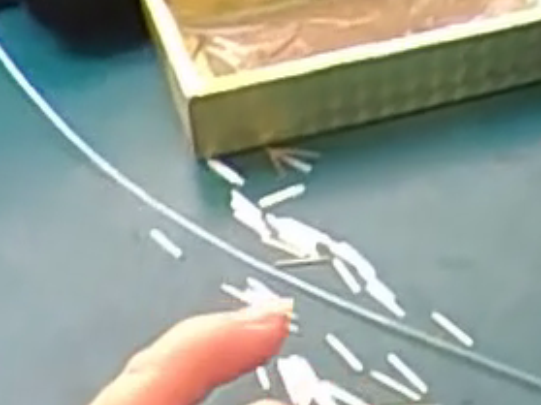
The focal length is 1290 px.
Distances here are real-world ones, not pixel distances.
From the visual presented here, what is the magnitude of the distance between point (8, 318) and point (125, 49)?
0.463 feet

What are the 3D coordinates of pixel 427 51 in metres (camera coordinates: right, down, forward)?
(0.049, -0.048, 0.405)

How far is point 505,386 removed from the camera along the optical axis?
32.5 centimetres

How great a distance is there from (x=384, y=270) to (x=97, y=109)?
0.436 ft

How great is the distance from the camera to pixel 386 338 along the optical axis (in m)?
0.34

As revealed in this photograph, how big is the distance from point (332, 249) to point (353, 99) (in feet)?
0.20

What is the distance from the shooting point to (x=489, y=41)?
0.41 metres

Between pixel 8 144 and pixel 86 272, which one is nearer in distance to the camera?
pixel 86 272

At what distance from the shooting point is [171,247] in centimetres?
38.4

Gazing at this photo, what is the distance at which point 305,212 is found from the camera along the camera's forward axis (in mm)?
389

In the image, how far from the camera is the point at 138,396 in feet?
0.84

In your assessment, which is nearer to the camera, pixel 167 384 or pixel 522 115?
pixel 167 384

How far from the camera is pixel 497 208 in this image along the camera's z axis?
1.247 feet

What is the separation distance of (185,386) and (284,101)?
0.17 metres

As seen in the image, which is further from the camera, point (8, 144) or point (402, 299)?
point (8, 144)

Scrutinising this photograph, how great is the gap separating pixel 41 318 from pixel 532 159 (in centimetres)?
15.7

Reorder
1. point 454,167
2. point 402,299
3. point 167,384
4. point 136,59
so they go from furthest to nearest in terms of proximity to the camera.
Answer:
1. point 136,59
2. point 454,167
3. point 402,299
4. point 167,384

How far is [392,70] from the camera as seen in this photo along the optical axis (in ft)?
1.33

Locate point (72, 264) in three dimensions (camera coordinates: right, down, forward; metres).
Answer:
(-0.059, 0.018, 0.385)

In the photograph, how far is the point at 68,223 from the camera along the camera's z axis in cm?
40.3

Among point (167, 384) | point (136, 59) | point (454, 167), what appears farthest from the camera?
point (136, 59)

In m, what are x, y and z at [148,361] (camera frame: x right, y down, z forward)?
(-0.024, 0.031, 0.255)

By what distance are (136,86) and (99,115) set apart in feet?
0.05
